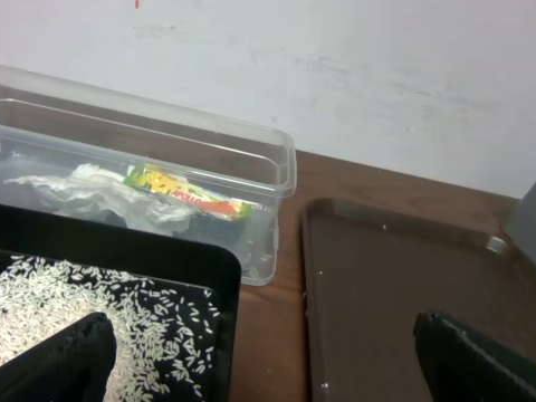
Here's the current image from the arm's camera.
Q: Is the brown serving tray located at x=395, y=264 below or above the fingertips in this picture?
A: above
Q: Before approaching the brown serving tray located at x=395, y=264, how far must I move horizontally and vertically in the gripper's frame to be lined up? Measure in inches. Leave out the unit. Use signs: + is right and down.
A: 5.9, 6.7
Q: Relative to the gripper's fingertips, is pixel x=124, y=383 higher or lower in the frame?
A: lower
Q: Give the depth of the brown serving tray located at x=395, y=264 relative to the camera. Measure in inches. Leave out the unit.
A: 16.1
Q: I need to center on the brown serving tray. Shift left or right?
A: right
